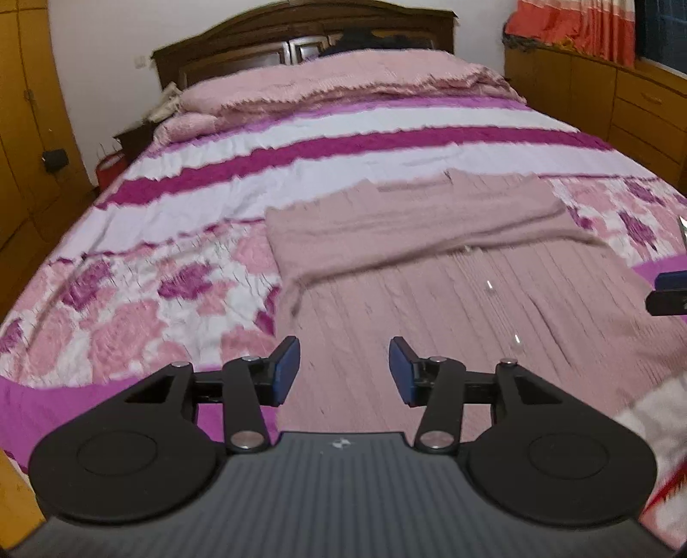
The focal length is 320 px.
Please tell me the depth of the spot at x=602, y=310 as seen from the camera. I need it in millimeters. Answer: 268 millimeters
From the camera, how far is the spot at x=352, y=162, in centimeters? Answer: 62.6 centimeters
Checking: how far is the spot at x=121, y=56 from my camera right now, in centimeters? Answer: 151.8 centimeters
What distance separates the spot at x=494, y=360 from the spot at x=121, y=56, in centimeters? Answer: 270.7 centimeters
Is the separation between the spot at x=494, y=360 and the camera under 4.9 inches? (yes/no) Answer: no
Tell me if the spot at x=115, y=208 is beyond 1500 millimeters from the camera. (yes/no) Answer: no
